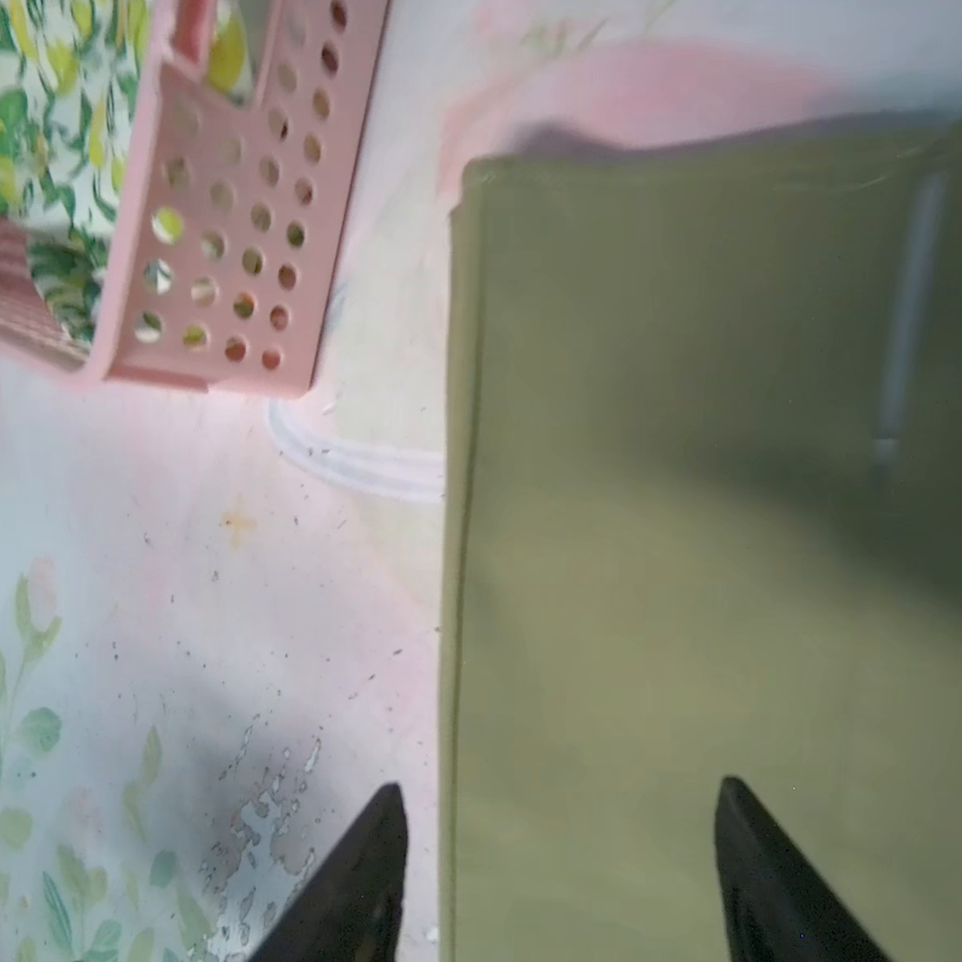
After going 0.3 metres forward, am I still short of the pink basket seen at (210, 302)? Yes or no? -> No.
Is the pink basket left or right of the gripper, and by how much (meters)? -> Probably 0.116 metres to the left.
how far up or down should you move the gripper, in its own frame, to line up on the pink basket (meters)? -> 0.057 metres up relative to the gripper axis.
